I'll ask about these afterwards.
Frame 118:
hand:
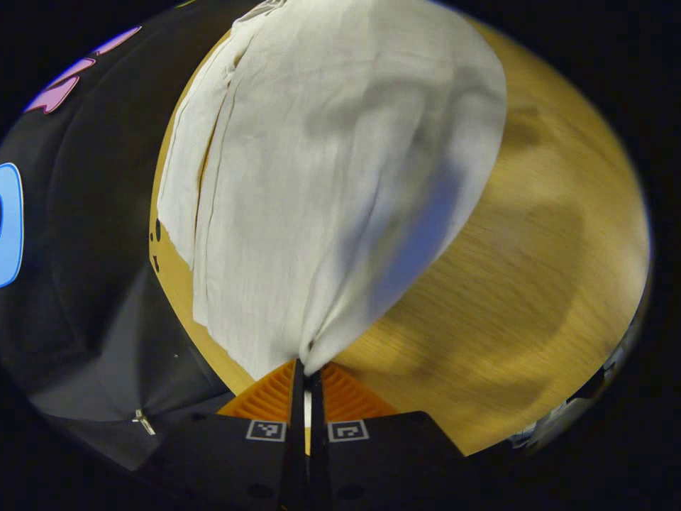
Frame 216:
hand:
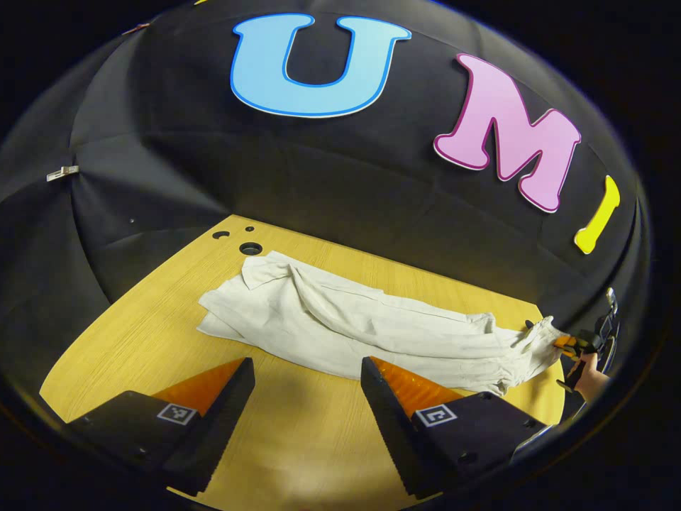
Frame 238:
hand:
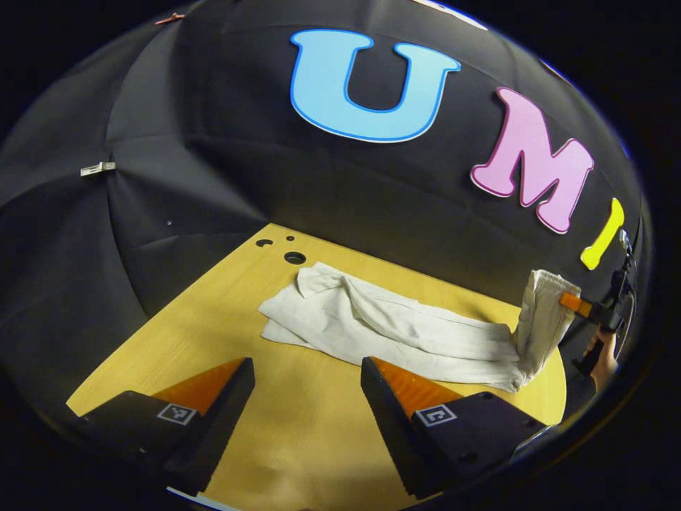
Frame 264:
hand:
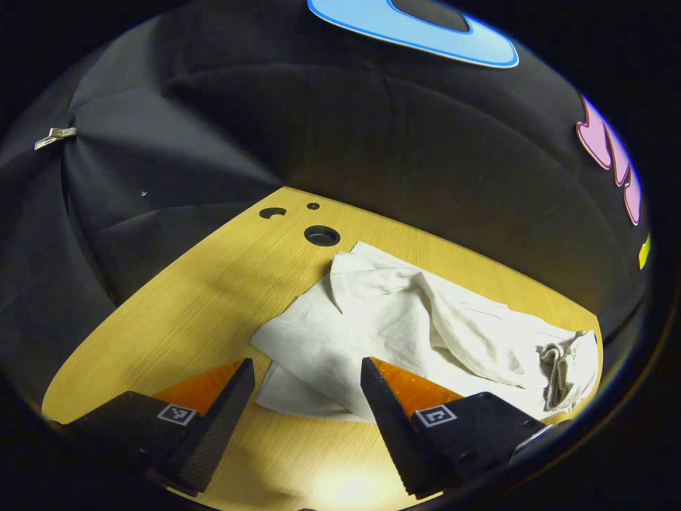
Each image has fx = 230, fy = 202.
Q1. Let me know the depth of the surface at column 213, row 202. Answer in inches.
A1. Roughly 16.4 in.

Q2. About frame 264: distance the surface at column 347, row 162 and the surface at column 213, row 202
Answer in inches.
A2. Roughly 11.6 in.

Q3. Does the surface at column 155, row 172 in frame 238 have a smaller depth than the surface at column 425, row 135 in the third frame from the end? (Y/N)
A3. N.

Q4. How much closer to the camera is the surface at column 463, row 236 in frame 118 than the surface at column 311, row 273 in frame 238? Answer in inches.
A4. 14.6 in.

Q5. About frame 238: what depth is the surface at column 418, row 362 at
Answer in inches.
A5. Roughly 13.3 in.

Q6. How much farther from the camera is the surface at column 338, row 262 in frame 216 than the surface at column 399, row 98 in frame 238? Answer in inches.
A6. 8.1 in.

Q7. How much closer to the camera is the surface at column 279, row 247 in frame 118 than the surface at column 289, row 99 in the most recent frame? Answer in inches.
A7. 4.8 in.

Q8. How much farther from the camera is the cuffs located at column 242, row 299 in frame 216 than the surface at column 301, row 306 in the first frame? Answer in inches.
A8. 8.8 in.

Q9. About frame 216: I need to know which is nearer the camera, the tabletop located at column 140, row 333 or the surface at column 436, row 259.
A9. The tabletop located at column 140, row 333.

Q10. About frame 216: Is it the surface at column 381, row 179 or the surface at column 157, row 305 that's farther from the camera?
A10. The surface at column 381, row 179.

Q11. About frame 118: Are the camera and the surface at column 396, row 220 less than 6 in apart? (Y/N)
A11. Y.

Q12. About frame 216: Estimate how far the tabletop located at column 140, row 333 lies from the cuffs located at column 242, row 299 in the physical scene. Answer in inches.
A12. Roughly 7.6 in.

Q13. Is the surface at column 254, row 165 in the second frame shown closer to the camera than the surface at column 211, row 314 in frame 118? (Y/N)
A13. N.

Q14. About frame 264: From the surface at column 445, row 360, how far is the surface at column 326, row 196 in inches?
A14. Roughly 14.3 in.

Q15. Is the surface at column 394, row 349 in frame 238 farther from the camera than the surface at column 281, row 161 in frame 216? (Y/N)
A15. N.

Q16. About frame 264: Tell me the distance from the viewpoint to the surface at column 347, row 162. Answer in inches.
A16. Roughly 13.1 in.

